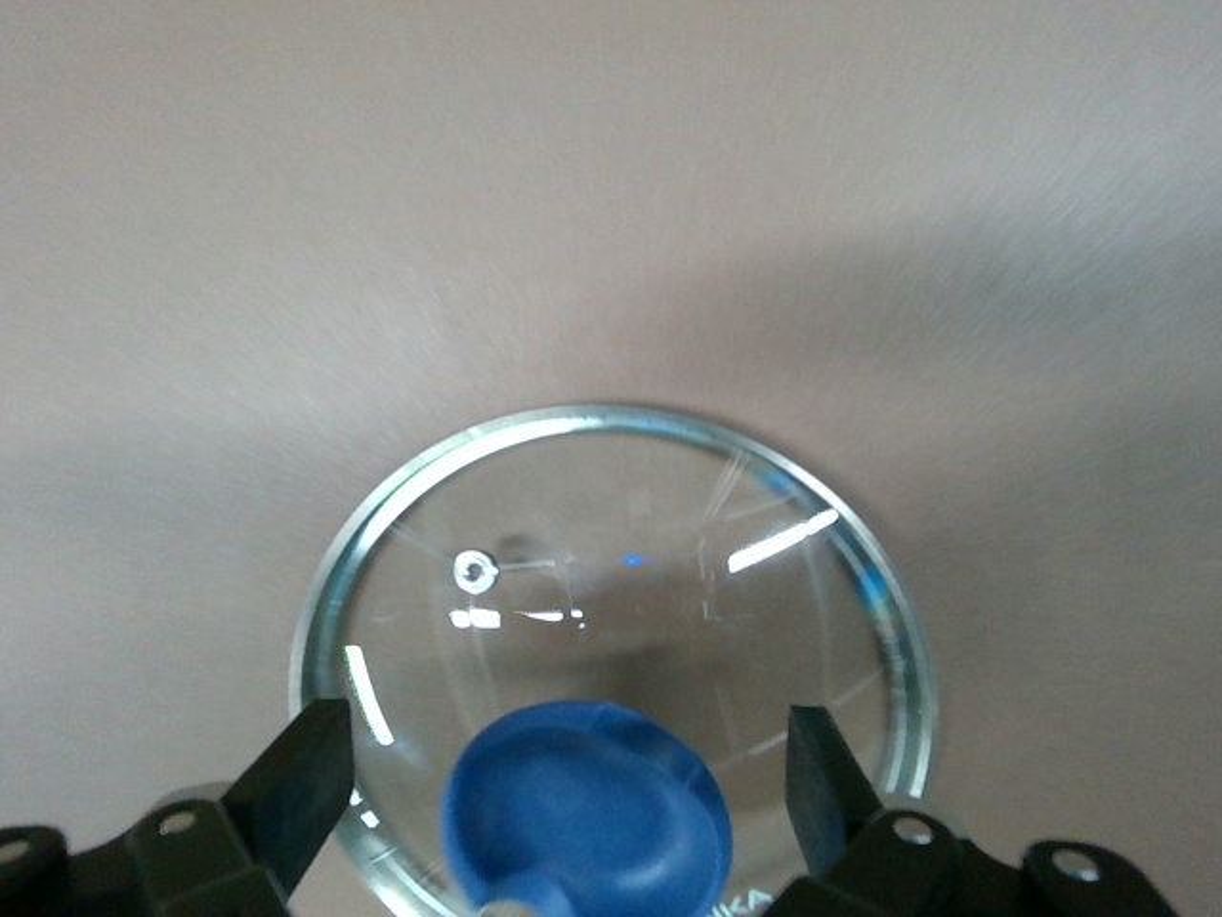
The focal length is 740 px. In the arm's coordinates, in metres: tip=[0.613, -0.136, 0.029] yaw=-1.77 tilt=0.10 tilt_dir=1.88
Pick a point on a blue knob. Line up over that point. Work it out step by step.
Blue knob: at (583, 810)
Where the gripper would land: (570, 746)
Gap right in the image ~ 0.005 m
Gap up in the image ~ -0.007 m
Image right, in the arm's axes = (cos(yaw), sin(yaw)) = (cos(-1.77), sin(-1.77)) = (-0.198, -0.980)
Image up, in the arm's axes = (-sin(yaw), cos(yaw)) = (0.980, -0.198)
Move = gap right * image right + gap up * image up = 0.005 * (-0.198, -0.980) + (-0.007) * (0.980, -0.198) = (-0.008, -0.004) m
Goal = tip + move = (0.613, -0.136) + (-0.008, -0.004) = (0.605, -0.140) m
Distance to move = sqrt((-0.008)**2 + (-0.004)**2) = 0.009 m
Lined up before the move (within 0.02 m)? 0.009 < 0.02, so yes
